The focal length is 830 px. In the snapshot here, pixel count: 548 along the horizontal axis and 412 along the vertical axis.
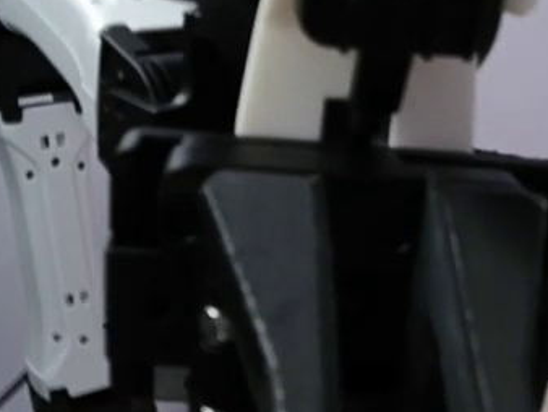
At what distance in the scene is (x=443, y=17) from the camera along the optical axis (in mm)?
134

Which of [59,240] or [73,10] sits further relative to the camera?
[59,240]

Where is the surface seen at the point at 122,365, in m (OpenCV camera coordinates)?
(-0.033, 0.034, 0.176)

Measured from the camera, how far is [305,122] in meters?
0.172

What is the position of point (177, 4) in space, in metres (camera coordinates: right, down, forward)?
(-0.042, -0.087, 0.354)

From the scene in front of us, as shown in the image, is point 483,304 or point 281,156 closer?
point 483,304

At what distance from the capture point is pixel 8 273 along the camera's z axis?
78.2 centimetres

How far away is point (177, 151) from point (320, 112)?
0.105ft

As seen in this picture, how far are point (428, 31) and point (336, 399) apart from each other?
0.064 metres

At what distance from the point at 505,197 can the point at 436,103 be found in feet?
0.108

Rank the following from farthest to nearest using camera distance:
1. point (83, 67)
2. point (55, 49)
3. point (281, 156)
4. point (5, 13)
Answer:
point (5, 13) → point (55, 49) → point (83, 67) → point (281, 156)

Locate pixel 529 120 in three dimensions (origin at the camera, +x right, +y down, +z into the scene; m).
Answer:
(0.265, -0.090, 0.837)

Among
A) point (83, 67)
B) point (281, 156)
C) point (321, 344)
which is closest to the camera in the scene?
point (321, 344)

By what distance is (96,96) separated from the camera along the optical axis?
1.052 ft

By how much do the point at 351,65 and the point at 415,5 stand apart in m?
0.033

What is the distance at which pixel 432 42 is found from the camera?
13.7 centimetres

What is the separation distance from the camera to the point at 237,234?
0.134m

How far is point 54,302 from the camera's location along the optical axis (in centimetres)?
52.1

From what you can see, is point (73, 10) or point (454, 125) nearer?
point (454, 125)

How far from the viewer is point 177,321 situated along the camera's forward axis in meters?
0.165

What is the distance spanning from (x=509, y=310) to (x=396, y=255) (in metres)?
0.034

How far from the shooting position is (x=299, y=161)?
0.156 metres

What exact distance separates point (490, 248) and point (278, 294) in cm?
3.8
